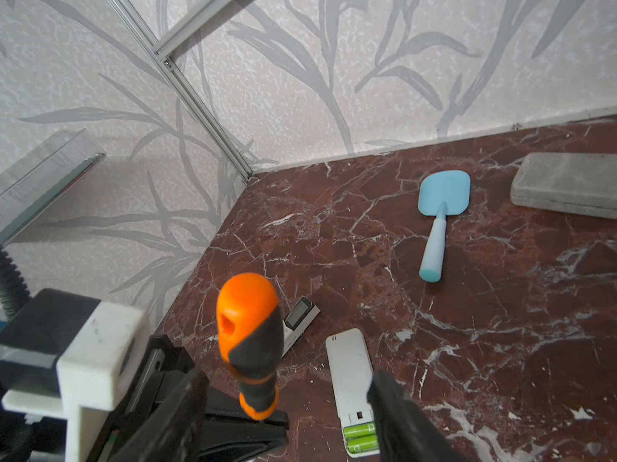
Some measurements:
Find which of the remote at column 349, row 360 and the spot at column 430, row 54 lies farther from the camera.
the spot at column 430, row 54
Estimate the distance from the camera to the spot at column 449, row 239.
around 41.1 cm
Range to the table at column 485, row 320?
around 33.1 cm
